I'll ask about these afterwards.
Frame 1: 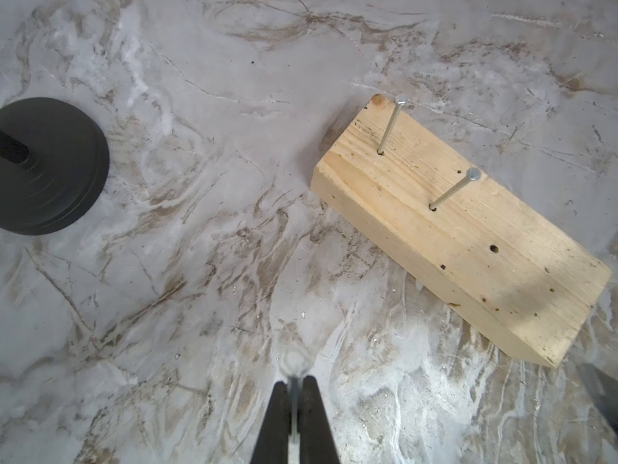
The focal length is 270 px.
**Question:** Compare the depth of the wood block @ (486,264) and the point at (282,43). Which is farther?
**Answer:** point at (282,43)

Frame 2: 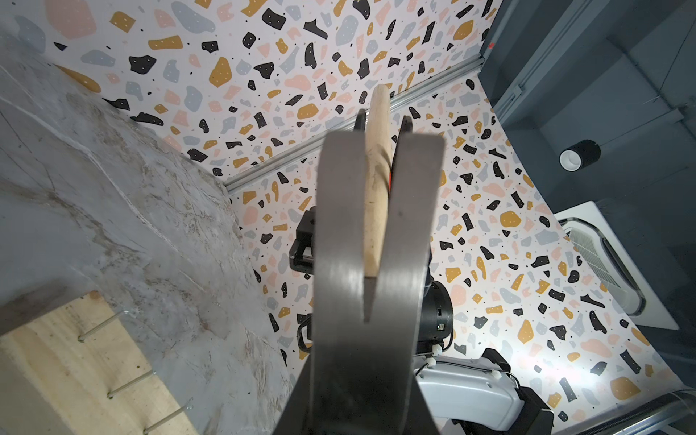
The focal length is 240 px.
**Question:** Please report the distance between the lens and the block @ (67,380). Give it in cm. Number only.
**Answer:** 18.9

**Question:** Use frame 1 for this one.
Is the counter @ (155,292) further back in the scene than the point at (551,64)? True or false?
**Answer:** False.

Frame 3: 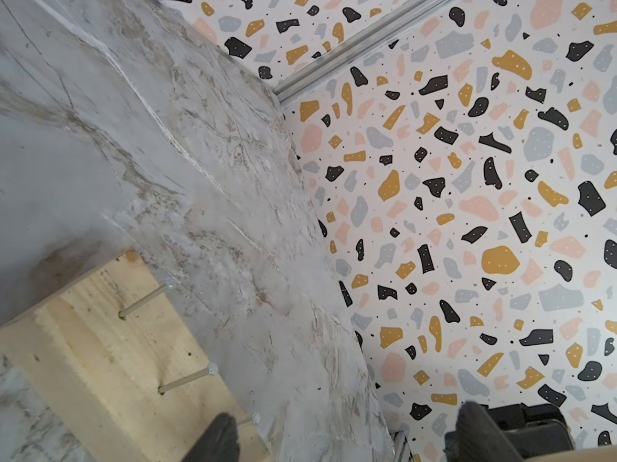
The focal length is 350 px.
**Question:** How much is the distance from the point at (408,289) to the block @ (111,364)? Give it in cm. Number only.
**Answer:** 59.1

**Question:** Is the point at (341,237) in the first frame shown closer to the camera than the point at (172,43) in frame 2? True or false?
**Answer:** True.

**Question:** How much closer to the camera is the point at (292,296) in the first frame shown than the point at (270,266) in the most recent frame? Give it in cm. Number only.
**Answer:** 27.5

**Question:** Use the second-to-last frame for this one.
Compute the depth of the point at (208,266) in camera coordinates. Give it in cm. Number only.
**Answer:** 49.8

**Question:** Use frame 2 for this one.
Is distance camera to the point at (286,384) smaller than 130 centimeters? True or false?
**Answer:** True.

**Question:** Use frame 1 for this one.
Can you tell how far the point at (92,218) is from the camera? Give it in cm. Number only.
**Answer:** 21.0

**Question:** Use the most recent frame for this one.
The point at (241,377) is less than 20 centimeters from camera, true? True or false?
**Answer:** False.

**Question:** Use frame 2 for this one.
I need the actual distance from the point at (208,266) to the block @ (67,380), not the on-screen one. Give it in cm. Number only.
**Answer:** 31.6

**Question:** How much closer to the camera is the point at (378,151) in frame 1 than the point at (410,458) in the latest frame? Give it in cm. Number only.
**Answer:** 49.1

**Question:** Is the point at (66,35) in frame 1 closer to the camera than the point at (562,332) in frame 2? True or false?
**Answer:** True.

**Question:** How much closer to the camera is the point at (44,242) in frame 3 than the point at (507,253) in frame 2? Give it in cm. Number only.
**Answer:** 52.6

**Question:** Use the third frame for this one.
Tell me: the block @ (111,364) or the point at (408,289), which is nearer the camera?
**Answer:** block @ (111,364)

